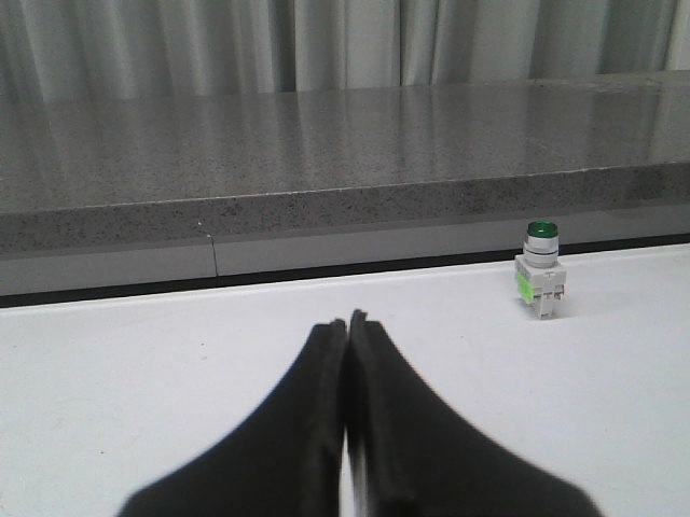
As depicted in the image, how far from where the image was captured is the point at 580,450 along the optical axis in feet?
1.079

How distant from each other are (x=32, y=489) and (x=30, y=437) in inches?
1.87

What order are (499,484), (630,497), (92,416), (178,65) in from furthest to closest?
(178,65), (92,416), (630,497), (499,484)

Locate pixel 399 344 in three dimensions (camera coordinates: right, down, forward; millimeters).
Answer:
(44, 91, 438)

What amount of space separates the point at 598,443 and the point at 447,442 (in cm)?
31.6

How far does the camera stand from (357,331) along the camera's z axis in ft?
0.380

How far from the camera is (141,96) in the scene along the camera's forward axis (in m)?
1.075

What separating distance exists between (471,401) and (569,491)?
1.086 feet

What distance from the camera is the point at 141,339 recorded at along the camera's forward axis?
0.454 metres

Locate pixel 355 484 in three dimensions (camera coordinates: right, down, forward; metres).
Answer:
(0.002, 0.047, 0.100)

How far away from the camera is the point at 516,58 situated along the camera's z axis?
45.28 inches

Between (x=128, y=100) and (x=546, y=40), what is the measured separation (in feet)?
2.928

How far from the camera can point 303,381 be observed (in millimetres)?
93

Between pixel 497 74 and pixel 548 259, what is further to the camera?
pixel 497 74

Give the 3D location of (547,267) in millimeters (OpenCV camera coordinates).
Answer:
(168, 28, 445)

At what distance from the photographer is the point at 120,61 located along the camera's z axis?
3.374 ft

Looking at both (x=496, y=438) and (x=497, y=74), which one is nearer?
(x=496, y=438)

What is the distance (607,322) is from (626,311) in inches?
1.12

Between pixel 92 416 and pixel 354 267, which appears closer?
pixel 92 416

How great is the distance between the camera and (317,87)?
3.615 ft

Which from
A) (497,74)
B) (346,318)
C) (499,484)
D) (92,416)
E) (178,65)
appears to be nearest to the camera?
(499,484)

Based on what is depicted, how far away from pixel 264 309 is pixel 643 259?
0.395 m

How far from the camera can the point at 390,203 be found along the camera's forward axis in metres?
0.516
